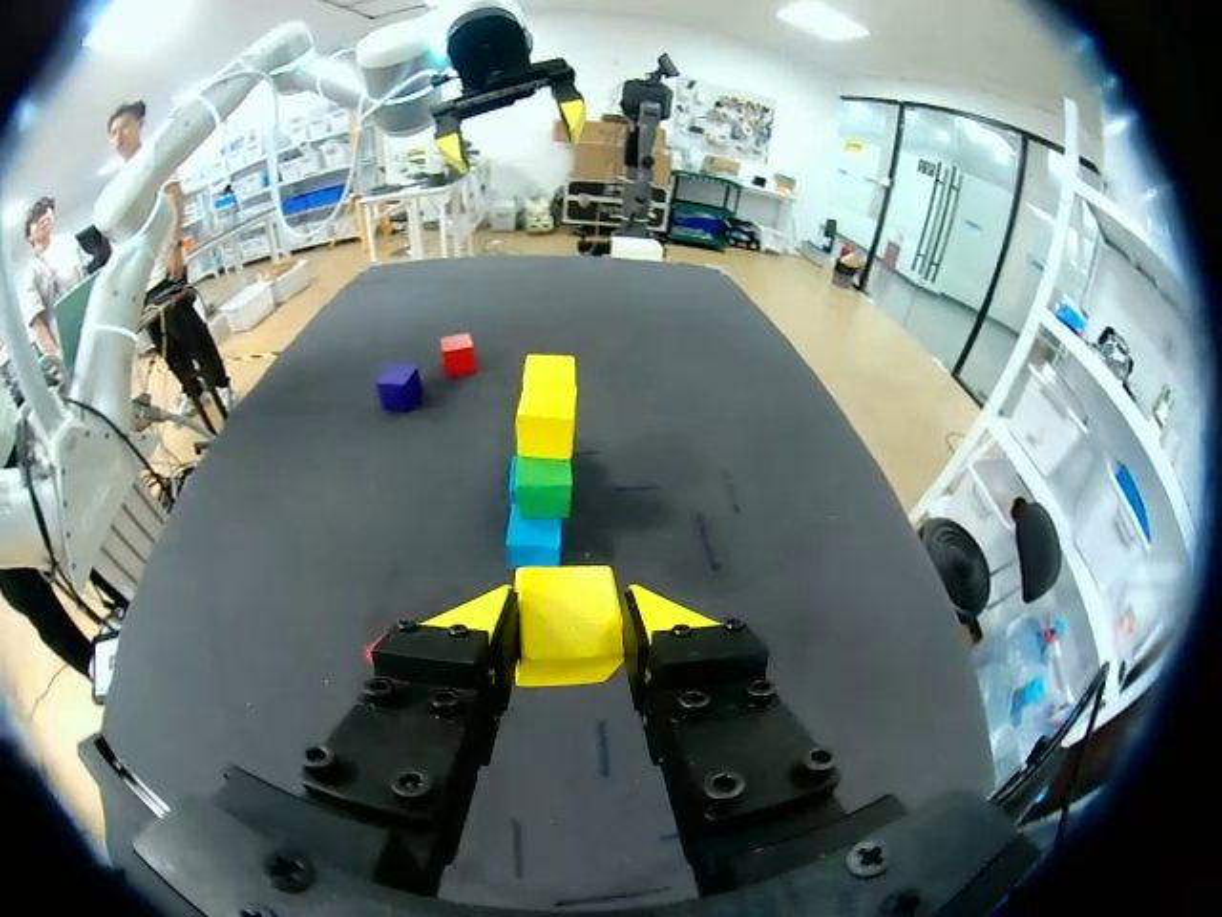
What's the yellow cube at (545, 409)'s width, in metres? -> 0.031 metres
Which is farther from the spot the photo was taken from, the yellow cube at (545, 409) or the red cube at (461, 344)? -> the red cube
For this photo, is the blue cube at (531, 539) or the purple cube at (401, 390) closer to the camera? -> the blue cube
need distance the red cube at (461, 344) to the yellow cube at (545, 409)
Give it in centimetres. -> 20.3 centimetres
